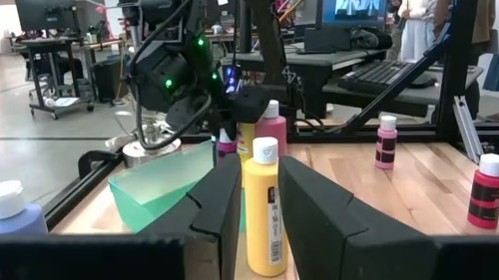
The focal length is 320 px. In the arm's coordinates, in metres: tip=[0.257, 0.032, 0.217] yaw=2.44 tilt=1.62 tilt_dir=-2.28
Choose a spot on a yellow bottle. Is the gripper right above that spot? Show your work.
Yellow bottle: at (265, 238)
Where the gripper would land: below the picture
Offset right in the picture: about 0.019 m
Offset up in the picture: about 0.206 m
Picture right, in the arm's axes = (cos(yaw), sin(yaw)) = (cos(2.44), sin(2.44)) = (-0.764, 0.645)
Picture up, in the arm's axes = (-sin(yaw), cos(yaw)) = (-0.645, -0.764)
Move = offset right * picture right + offset up * picture up = 0.019 * (-0.764, 0.645) + 0.206 * (-0.645, -0.764) = (-0.147, -0.145) m
New position = tip + move = (0.257, 0.032) + (-0.147, -0.145) = (0.110, -0.113) m
Distance to move = sqrt((-0.147)^2 + (-0.145)^2) = 0.206 m
Lined up (within 0.02 m)? 0.206 >= 0.02, so no
